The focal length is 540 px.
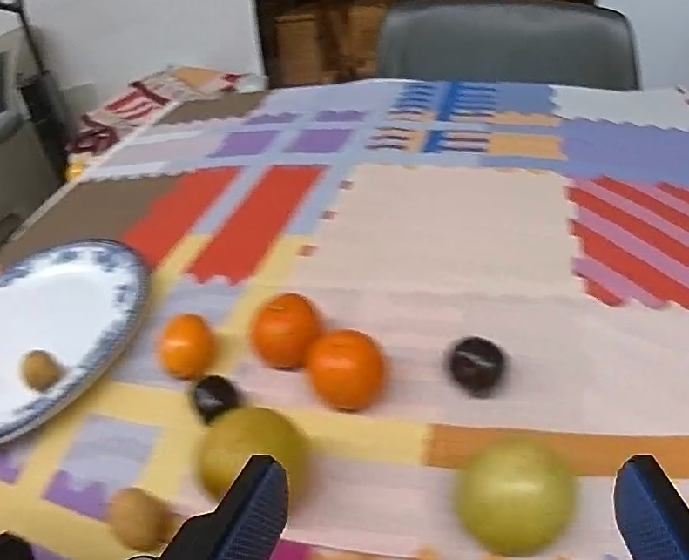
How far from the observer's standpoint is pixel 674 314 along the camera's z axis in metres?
0.280

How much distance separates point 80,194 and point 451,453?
50.4 centimetres

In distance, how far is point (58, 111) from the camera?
177.6 centimetres

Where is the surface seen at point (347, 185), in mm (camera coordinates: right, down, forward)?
(2, -82, 460)

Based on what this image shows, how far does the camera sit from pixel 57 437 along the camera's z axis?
0.278 metres

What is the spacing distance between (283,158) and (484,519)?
1.376 ft

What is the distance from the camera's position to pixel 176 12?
63.70 inches

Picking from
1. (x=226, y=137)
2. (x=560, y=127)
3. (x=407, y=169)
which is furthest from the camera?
(x=226, y=137)

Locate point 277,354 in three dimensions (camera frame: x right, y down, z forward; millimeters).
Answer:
(-36, 38, 282)

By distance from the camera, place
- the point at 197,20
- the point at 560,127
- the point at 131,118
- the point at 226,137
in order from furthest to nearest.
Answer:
the point at 197,20 > the point at 131,118 > the point at 226,137 > the point at 560,127

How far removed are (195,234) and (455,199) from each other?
0.212 meters

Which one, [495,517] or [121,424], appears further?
[121,424]

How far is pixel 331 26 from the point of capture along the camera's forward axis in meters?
1.355

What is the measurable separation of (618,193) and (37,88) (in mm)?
1980

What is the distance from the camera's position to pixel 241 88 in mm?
1371

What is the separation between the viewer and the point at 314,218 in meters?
0.422

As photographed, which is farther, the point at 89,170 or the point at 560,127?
the point at 89,170

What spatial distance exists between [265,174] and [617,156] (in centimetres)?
33.5

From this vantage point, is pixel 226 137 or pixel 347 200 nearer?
pixel 347 200

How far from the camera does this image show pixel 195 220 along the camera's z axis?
17.69 inches

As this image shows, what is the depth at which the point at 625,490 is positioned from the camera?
0.310 ft

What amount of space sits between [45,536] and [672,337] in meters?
0.363

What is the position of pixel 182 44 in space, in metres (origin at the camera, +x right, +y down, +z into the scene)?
(-0.591, -0.808, 1.688)
